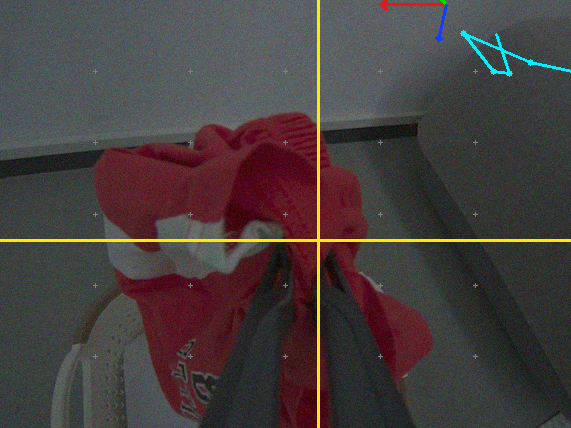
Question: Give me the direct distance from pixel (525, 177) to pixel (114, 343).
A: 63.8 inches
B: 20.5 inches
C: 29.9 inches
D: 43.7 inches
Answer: B

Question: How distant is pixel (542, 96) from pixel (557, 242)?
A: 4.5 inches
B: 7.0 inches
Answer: B

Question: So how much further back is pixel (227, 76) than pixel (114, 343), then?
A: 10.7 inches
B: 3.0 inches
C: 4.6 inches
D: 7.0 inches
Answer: D

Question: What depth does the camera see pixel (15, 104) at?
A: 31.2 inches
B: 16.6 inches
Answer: B

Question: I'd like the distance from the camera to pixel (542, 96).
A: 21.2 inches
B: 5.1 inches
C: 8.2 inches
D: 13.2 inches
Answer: D

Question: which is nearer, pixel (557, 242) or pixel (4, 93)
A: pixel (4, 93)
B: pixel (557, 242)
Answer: B

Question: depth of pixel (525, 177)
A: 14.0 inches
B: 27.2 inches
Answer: A

